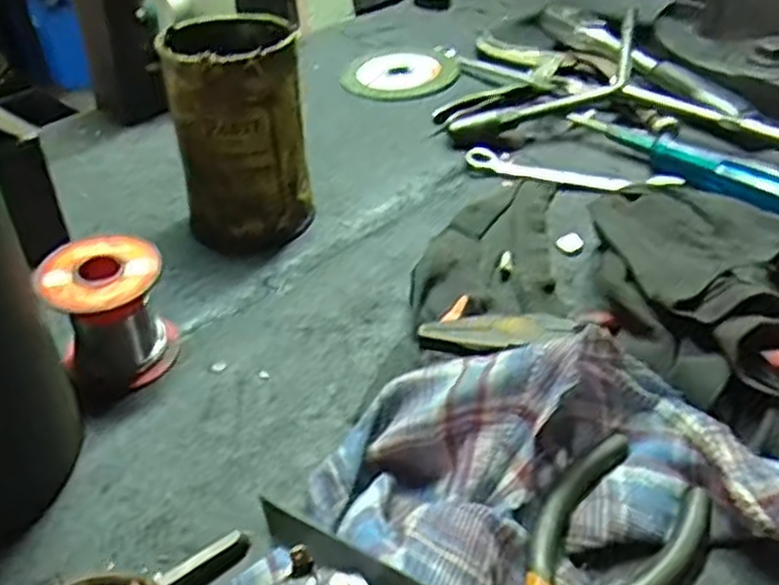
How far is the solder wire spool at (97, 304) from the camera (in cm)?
36.5
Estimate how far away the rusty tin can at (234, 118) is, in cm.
44.4
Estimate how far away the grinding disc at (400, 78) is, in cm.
65.3
